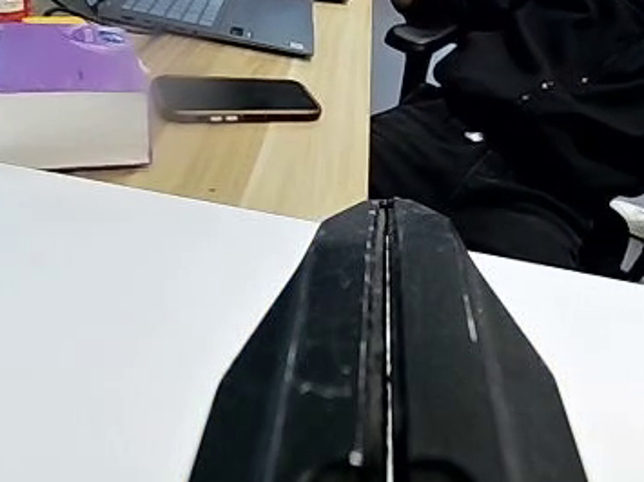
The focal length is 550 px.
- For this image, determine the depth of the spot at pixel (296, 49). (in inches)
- 25.7 inches
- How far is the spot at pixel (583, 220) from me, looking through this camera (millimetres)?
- 883 millimetres
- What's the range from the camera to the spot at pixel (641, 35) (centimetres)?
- 87.1 centimetres
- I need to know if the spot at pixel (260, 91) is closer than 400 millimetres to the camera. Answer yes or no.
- no
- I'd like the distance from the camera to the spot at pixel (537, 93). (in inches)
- 34.0 inches
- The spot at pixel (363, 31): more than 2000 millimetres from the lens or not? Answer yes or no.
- no
